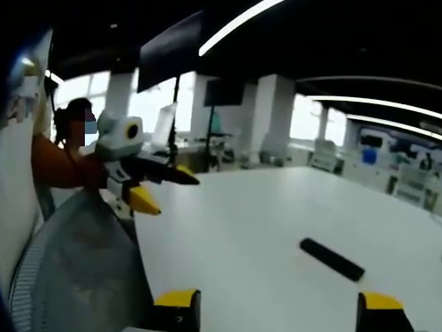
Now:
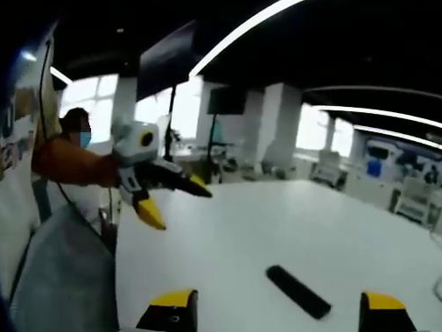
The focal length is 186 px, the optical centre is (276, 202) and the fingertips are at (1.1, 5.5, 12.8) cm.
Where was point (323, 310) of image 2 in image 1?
[357, 273]
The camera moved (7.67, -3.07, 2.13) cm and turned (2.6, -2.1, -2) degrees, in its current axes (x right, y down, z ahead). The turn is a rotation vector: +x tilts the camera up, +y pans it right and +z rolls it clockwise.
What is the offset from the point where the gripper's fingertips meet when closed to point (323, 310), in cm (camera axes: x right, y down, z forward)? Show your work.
Same point in image 1: (357, 273)
Lens distortion: too large to triangulate
Depth ≈ 27.3 cm
Right of the camera ≈ 8.1 cm
Down from the camera ≈ 18.6 cm
From the fingertips = (right, down, depth) − fingertips = (8.1, 18.6, 27.3) − (1.1, 5.5, 12.8) = (7.0, 13.1, 14.5) cm
Between the fingers? no
